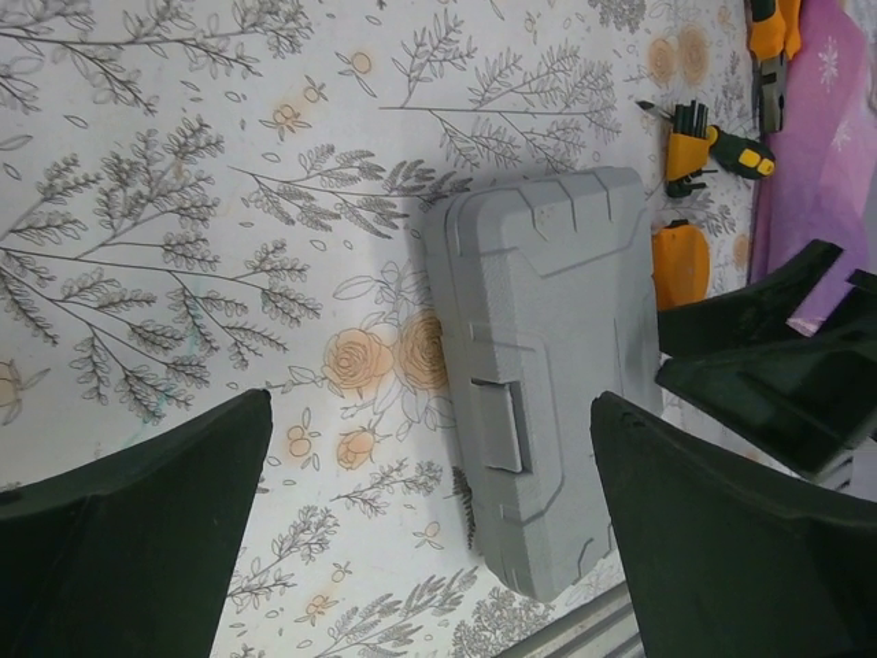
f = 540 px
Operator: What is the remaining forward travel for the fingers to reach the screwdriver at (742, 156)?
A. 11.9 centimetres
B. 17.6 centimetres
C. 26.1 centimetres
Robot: C. 26.1 centimetres
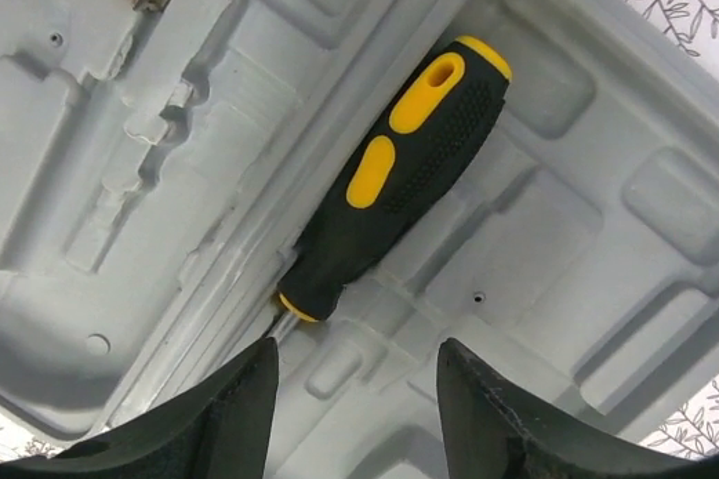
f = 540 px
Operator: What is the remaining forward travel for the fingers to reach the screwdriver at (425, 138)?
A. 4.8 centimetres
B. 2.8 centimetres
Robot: B. 2.8 centimetres
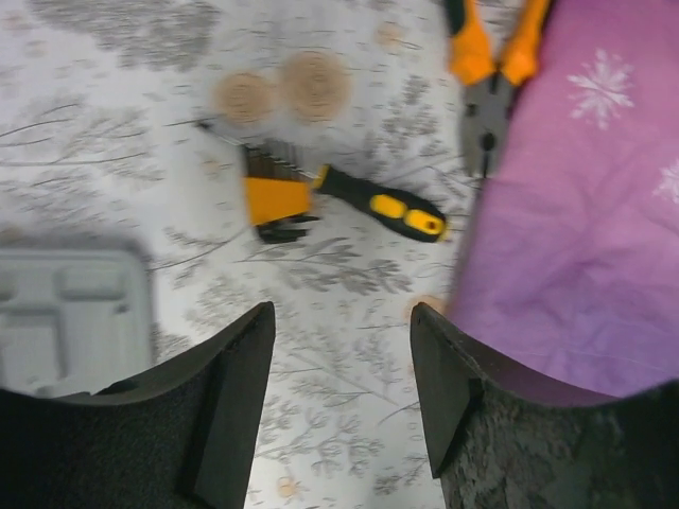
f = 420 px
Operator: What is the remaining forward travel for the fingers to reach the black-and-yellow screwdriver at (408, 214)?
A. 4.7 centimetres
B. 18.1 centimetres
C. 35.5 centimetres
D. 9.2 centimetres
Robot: D. 9.2 centimetres
